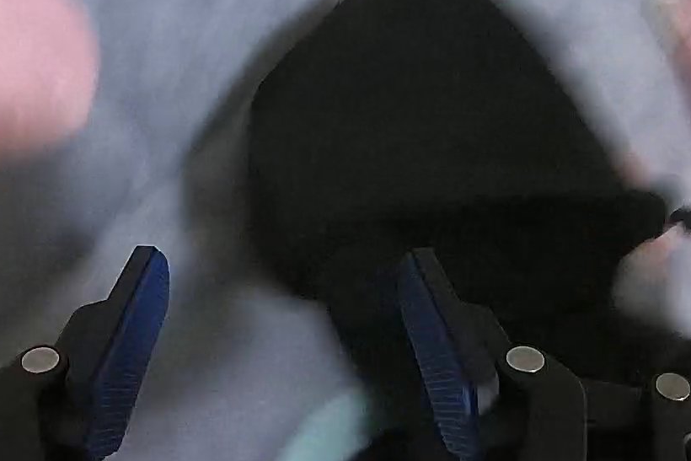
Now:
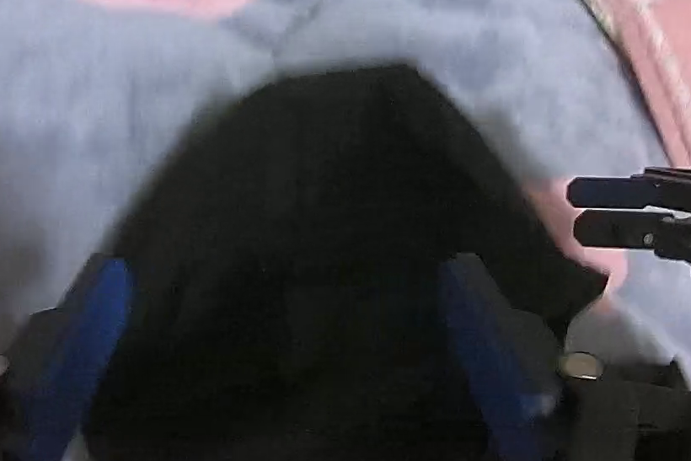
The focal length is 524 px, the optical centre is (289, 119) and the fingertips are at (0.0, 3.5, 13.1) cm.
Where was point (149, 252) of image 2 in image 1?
[264, 116]
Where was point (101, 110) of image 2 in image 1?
out of view
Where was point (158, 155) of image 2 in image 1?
[295, 13]
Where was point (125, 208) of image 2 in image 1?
[261, 51]
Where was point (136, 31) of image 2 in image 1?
out of view
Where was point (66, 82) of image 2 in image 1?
out of view
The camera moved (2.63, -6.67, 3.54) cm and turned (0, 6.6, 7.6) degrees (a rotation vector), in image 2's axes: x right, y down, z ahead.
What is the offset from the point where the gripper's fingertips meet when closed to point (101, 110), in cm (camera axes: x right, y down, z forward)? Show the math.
Match in image 1: out of view, so can't triangulate
Depth ≈ 23.2 cm
Right of the camera ≈ -8.7 cm
Down from the camera ≈ -0.4 cm
Offset = (right, down, depth) − fingertips = (-8.7, -0.4, 23.2) − (0.0, 3.5, 13.1) = (-8.7, -3.9, 10.1) cm
If I closed now, would that point be between the fingertips? no
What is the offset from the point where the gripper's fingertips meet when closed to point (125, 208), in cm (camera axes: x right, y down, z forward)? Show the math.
Match in image 1: (261, 51)
Lens distortion: small
With the camera's turn undone = (261, 51) rotated by (0, -6.6, -7.6) degrees = (191, 58)
Shift in y = 58 − 208 = -150 px
Pixels from centre = 58 − 119 = -61 px
Depth = (focal length × move down − pixels from centre × move ahead) ÷ shift = (524 × (-6.67) − (-61) × 3.54) ÷ (-150) = (-3495.08 − (-215.94)) ÷ (-150) = -3279.14 ÷ (-150) = 21.9 cm
Right of the camera ≈ -7.2 cm
Down from the camera ≈ 3.9 cm
Offset = (right, down, depth) − fingertips = (-7.2, 3.9, 21.9) − (0.0, 3.5, 13.1) = (-7.2, 0.4, 8.8) cm
If I closed now, would that point be between the fingertips? no
